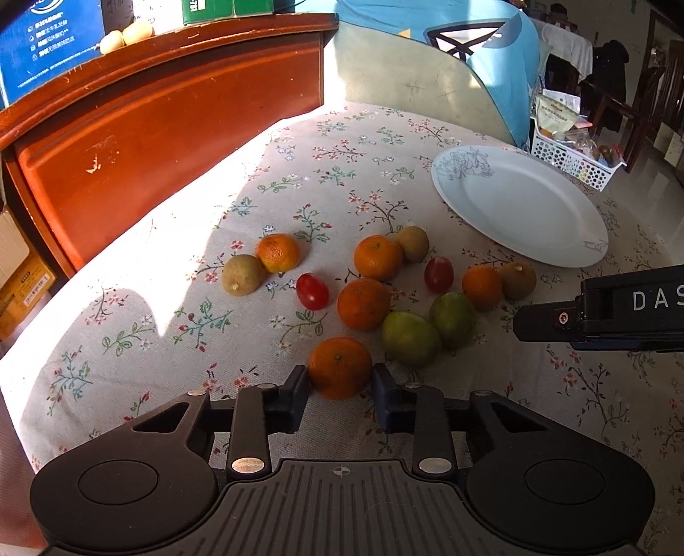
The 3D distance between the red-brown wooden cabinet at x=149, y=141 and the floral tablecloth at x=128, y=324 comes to 18.7 cm.
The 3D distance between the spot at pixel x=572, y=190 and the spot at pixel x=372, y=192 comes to 25.1 cm.
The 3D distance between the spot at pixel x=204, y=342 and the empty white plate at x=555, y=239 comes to 30.8 cm.
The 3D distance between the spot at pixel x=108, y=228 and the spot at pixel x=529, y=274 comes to 37.0 cm.
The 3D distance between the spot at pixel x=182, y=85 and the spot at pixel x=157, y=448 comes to 33.4 cm.
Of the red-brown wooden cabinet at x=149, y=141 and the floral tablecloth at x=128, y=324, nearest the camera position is the floral tablecloth.
